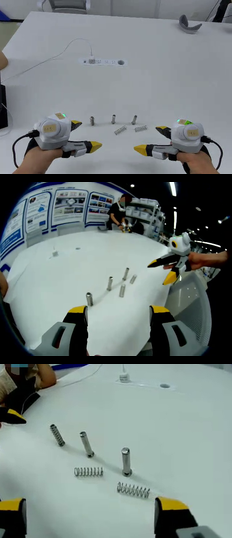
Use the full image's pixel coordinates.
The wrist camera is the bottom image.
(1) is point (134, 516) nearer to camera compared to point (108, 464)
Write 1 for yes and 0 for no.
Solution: 1
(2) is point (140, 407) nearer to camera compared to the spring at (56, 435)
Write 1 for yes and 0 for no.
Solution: 0
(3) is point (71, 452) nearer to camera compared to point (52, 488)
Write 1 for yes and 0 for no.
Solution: 0
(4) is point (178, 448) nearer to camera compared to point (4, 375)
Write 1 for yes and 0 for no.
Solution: 1
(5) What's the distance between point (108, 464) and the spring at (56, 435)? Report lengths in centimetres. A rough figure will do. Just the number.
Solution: 13
